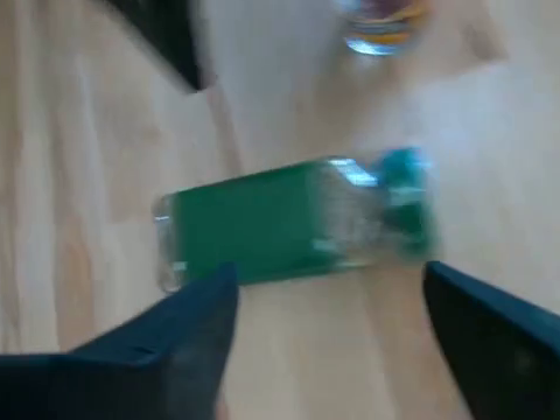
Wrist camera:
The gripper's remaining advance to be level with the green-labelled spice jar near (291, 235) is 3.5 centimetres.
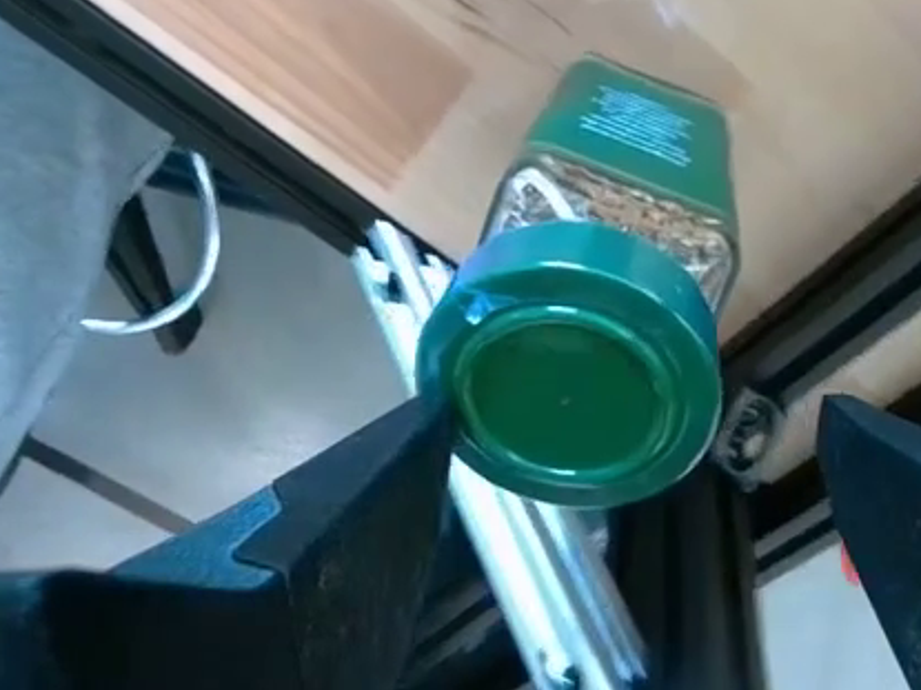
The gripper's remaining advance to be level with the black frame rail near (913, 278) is 8.4 centimetres.
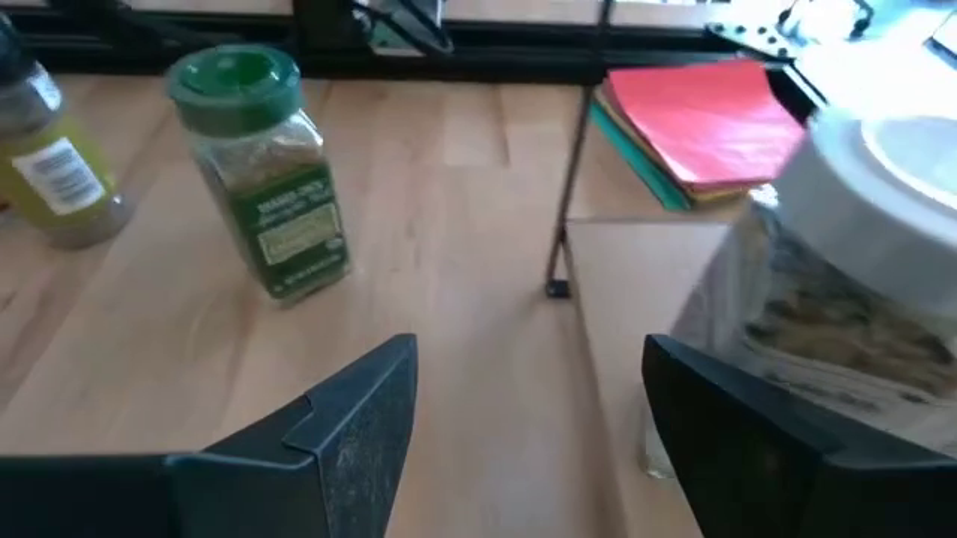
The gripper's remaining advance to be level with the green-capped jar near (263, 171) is 8.6 centimetres.
